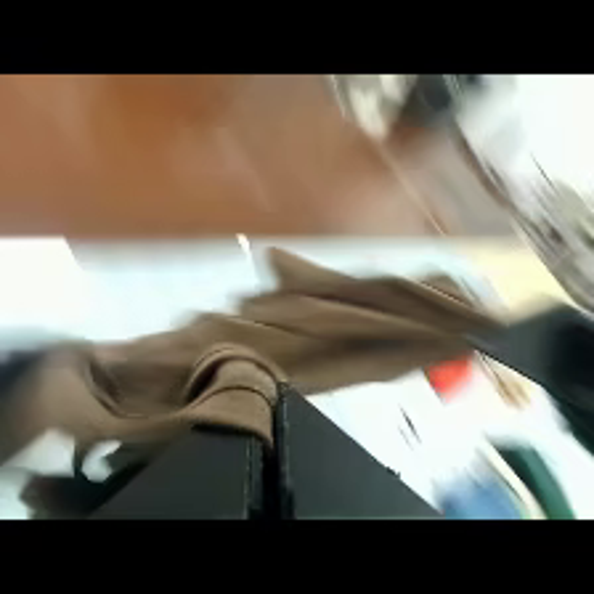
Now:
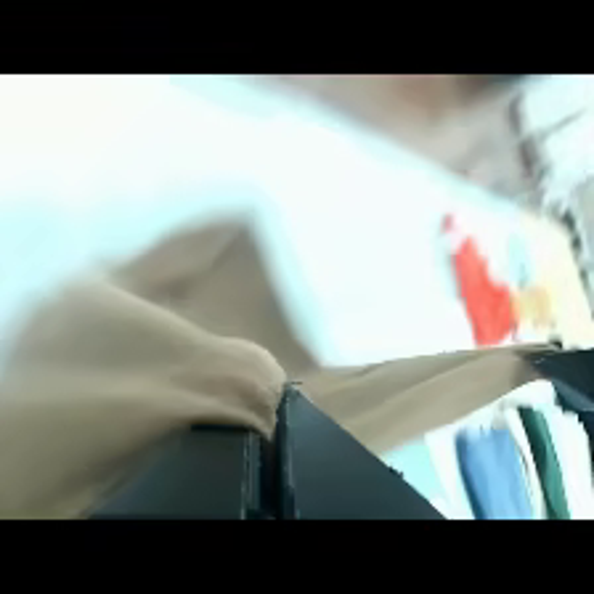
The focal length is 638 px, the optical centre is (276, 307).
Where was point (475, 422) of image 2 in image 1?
[448, 470]
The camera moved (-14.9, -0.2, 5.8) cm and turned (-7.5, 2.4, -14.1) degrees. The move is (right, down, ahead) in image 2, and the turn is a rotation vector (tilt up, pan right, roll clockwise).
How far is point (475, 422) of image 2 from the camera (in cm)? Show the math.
Match in image 1: (448, 470)
Lens distortion: small
With the camera's turn undone = (448, 470) rotated by (7.5, -2.4, 14.1) degrees = (382, 415)
Parallax in x = 382 - 475 = -93 px
Pixels from centre = 382 - 276 = 106 px
Depth = (focal length * move right - pixels from centre * move ahead) / parallax = (638 * (-14.9) - 106 * 5.8) / (-93) = (-9506.2 - 614.8) / (-93) = -10121 / (-93) = 108.8 cm
